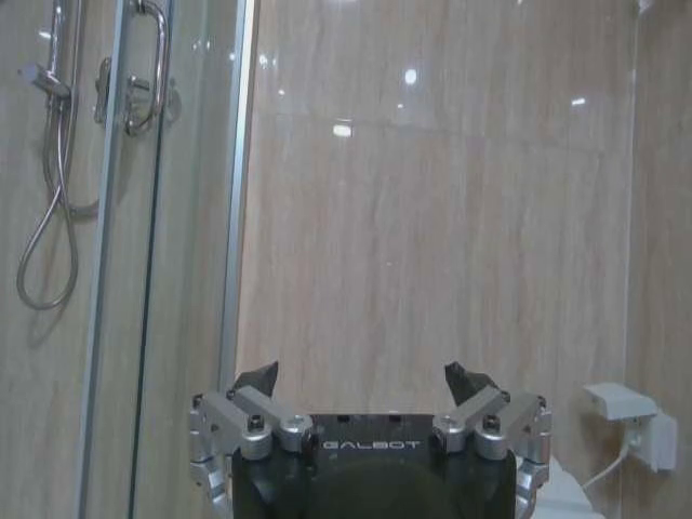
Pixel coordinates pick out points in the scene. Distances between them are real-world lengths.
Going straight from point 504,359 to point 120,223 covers 36.0 in.
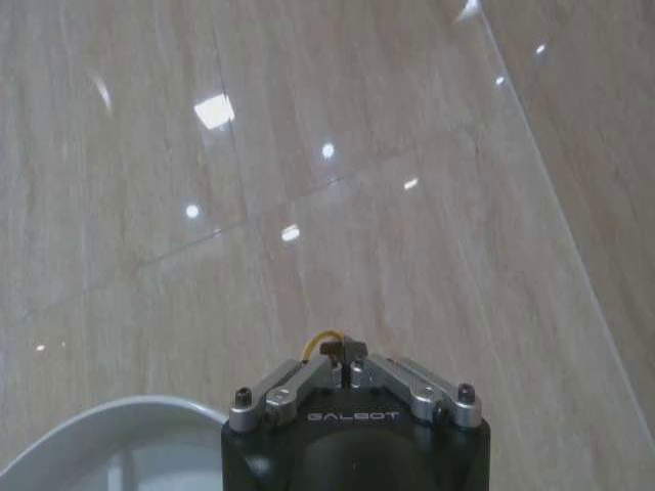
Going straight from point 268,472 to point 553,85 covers 21.5 in.
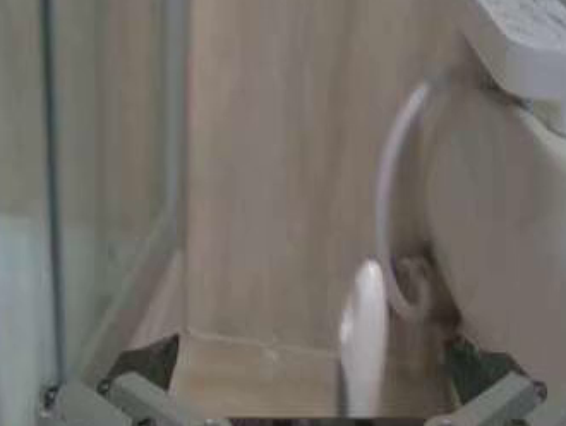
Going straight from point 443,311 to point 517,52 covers 19.3 in.
